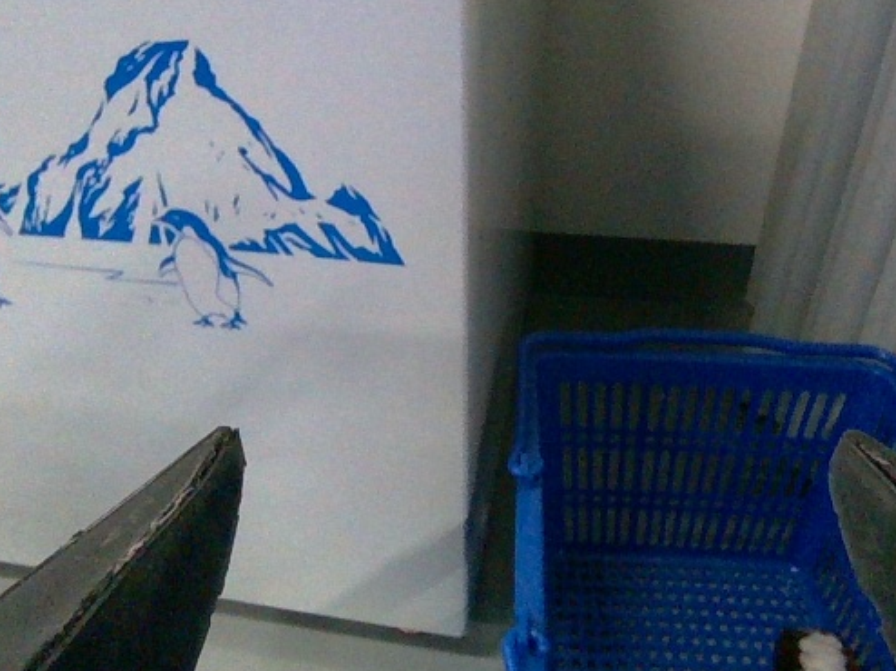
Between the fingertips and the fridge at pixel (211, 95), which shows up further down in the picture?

The fingertips

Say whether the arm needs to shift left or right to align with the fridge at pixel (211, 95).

Left

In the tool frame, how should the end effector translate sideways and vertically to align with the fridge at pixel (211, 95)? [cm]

15.3 centimeters to the left, 3.3 centimeters down

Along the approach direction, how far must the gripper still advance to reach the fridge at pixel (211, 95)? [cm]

32.3 centimeters

